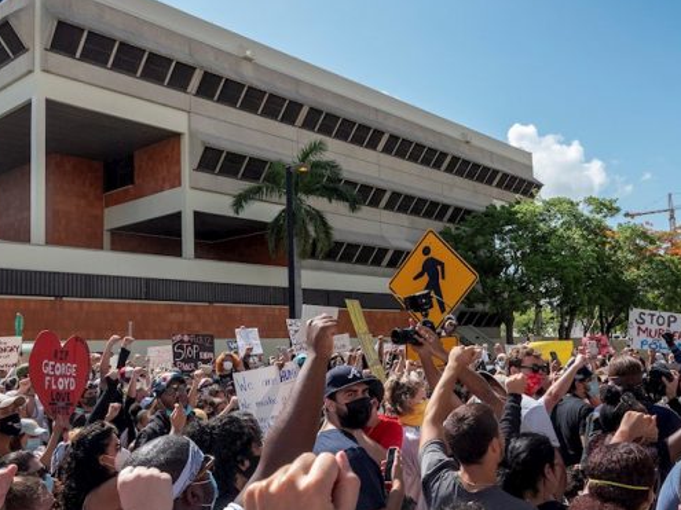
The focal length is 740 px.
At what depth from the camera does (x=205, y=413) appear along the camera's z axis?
722 centimetres

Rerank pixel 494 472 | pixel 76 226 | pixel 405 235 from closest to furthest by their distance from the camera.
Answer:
pixel 494 472 < pixel 76 226 < pixel 405 235

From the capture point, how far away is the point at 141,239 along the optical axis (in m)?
35.7

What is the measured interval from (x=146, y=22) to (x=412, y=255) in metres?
25.5

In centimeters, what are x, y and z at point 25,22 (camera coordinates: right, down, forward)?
(-1118, -823, 2655)

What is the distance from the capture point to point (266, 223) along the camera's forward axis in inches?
1339

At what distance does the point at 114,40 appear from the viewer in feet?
92.7

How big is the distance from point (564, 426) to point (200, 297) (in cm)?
2565

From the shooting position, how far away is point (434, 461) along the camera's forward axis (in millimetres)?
3415

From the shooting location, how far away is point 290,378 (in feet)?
26.5

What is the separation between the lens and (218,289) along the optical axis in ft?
102

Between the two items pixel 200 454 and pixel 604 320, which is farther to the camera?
pixel 604 320

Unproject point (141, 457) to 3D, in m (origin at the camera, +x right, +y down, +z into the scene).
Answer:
(-0.72, 0.73, 2.63)

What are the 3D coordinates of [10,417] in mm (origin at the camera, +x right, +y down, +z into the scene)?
(-2146, 1056, 4755)

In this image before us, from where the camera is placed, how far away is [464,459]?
311 centimetres

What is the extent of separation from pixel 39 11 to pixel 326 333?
27.4m

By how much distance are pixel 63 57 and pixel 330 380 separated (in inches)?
1049

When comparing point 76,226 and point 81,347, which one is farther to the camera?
point 76,226

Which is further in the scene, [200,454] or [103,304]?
[103,304]

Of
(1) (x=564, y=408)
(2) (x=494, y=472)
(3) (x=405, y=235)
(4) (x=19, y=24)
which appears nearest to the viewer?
(2) (x=494, y=472)

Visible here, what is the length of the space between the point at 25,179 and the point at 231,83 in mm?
11021

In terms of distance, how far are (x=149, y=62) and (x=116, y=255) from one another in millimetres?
7959

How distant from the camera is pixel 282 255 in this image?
113ft
